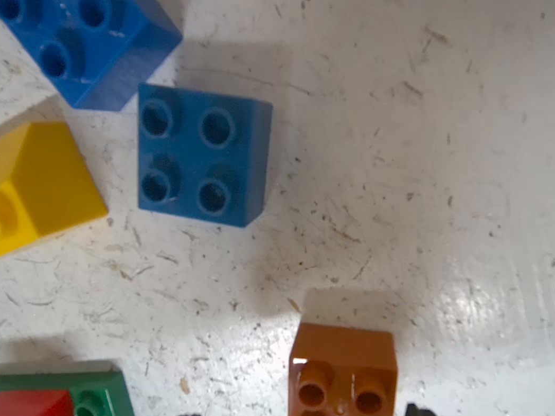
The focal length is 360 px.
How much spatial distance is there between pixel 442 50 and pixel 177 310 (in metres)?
0.118

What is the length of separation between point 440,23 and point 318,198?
2.25 inches

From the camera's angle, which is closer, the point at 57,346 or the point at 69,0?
the point at 69,0

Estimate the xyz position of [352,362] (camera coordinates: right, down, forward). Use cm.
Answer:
(2.2, 4.2, 10.0)

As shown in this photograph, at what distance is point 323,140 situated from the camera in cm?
11.1

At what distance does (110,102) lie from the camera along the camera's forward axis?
0.115 meters

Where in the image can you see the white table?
(551, 199)

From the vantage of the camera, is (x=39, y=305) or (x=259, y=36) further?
(x=39, y=305)

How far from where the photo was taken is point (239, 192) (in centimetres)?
9.9

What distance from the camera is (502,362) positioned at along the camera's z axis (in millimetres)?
111

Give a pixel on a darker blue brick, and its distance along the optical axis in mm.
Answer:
(201,155), 99 mm

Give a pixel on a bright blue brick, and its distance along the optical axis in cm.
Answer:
(86,11), 9.8 cm

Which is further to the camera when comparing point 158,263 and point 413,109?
point 158,263

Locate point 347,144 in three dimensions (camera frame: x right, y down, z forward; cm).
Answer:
(2.2, -1.8, 11.0)

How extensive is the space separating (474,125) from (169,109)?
0.085 m

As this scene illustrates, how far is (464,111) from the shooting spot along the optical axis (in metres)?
0.102

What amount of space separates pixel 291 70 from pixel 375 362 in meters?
0.084

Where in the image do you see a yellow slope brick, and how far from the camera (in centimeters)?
(23,194), 10.4 centimeters

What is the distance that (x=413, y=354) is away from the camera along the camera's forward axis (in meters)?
0.117

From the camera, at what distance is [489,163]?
103mm

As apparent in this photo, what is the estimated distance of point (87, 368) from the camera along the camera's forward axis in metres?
0.145
